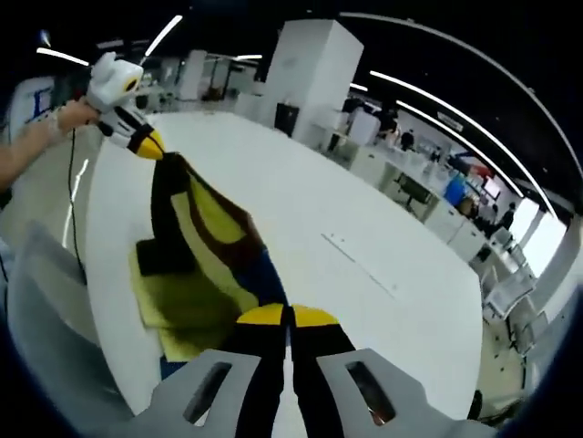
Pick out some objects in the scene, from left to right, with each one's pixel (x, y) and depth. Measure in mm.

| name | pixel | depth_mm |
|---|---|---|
| black office chair | [141, 101] | 3327 |
| white cabinet | [369, 165] | 2144 |
| black office chair | [416, 192] | 2538 |
| white cabinet | [444, 220] | 1619 |

